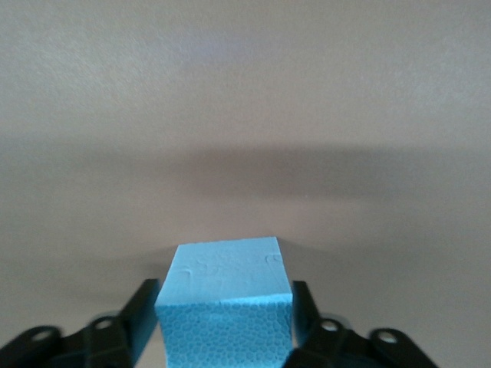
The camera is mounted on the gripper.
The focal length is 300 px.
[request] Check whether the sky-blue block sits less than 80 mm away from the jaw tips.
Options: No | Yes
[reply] Yes
